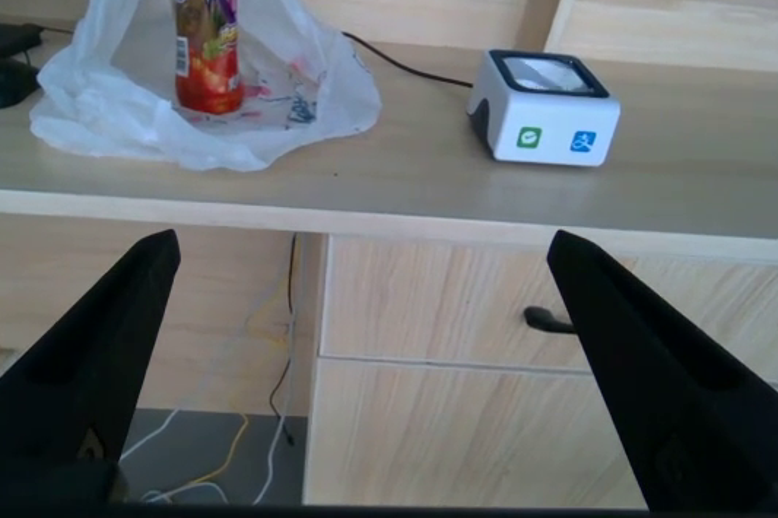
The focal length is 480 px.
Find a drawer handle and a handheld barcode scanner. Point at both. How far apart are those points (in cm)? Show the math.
Drawer handle: at (539, 315), depth ~ 37.2 cm
Handheld barcode scanner: at (545, 110), depth ~ 37.5 cm
Gap in the image plane ~ 16.3 cm
Depth gap = 37.5 - 37.2 = 0.3 cm
Straight-line distance = sqrt(gap in the image plane**2 + depth gap**2) = sqrt(16.3**2 + 0.3**2) = 16.3 cm
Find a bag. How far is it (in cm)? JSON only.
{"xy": [104, 116], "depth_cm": 30.7}
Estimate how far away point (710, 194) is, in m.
0.383
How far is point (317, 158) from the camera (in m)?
0.385
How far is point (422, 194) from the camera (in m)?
0.348
